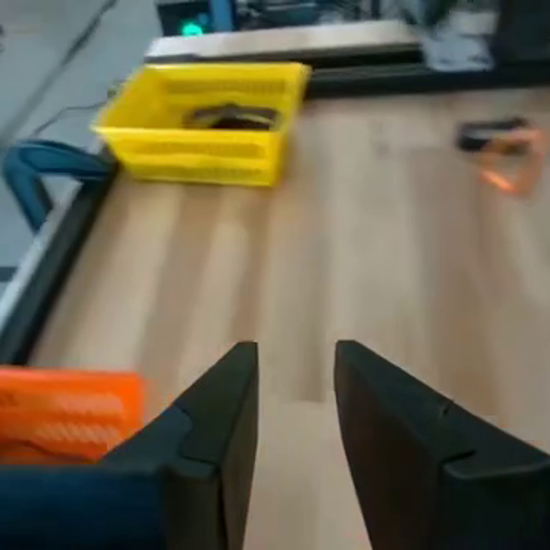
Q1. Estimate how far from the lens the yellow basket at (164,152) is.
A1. roughly 391 millimeters

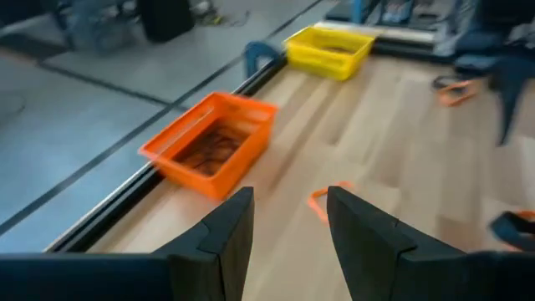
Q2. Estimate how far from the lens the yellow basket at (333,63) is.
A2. roughly 512 millimeters

